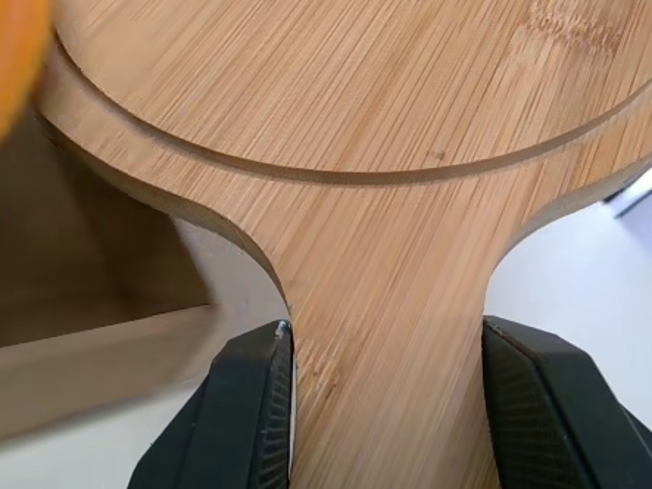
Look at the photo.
**What is the depth value of the spot at pixel (477, 447)? I need it in cm.**
8.8 cm

**What distance is there between the spot at pixel (423, 402) and the spot at pixel (402, 312)? I need it in cm.**
1.6 cm

**In this picture, how far from the camera is the spot at pixel (423, 402)? I need it in cm.**
9.2 cm

**What's the straight distance from the spot at pixel (434, 237) over to the spot at pixel (477, 447)? I need it in cm.**
3.9 cm

**In the actual world, the spot at pixel (642, 58) is how far from the spot at pixel (468, 312)? I need it in cm.**
8.5 cm

